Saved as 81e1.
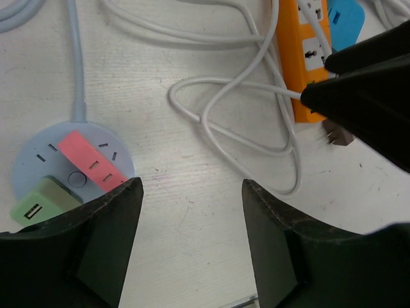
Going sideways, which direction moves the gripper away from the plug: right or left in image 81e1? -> right
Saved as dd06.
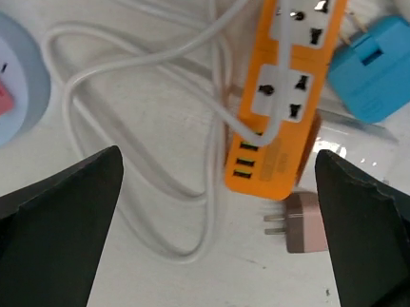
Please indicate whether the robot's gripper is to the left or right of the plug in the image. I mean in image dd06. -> left
